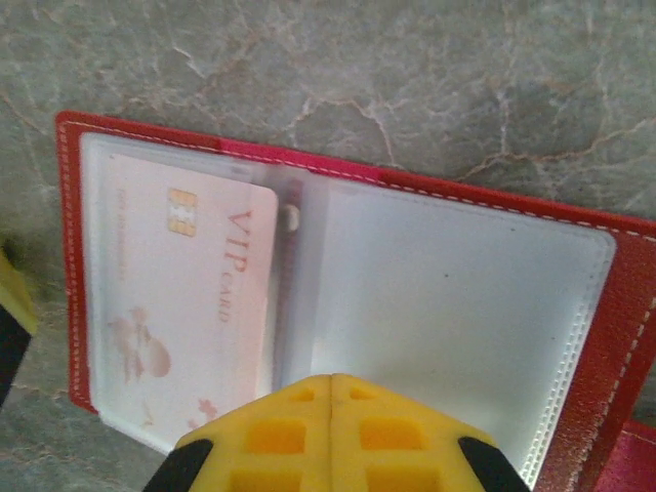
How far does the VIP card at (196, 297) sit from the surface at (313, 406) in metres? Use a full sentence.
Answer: Measured point to point, the surface at (313, 406) and the VIP card at (196, 297) are 0.057 m apart.
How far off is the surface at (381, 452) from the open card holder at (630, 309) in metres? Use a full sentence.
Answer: The vector from the open card holder at (630, 309) to the surface at (381, 452) has a length of 0.056 m.
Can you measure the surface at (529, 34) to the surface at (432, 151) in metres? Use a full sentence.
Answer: The surface at (529, 34) and the surface at (432, 151) sit about 0.027 m from each other.
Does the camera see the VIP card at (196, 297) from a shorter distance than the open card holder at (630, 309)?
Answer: no
